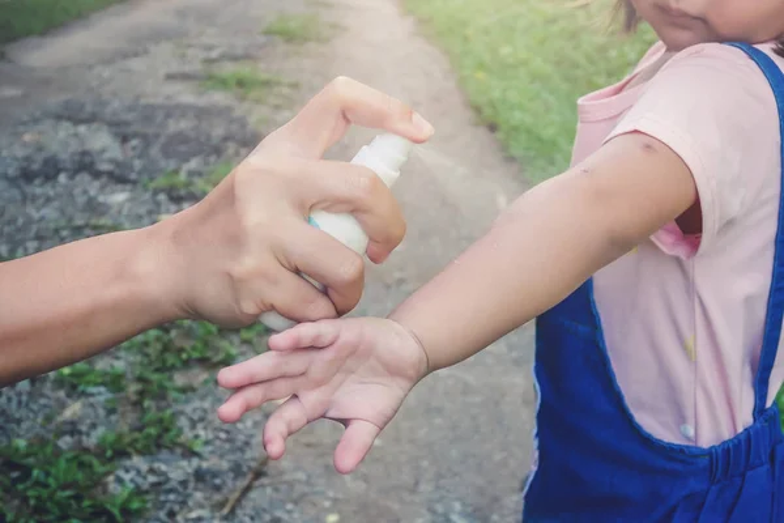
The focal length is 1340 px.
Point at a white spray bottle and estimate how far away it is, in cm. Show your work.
Pixel: (345, 224)
Endpoints: (275, 328), (400, 137)
Apparent size = √((400 - 275)² + (328 - 137)²) = 228 px
True size ≈ 11.8 cm
Distance = focal length · true size / apparent size = 1340 · 11.8 / 228 = 69.4 cm
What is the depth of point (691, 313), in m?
0.752
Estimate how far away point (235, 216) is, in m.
0.675
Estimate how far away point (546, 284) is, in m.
0.688
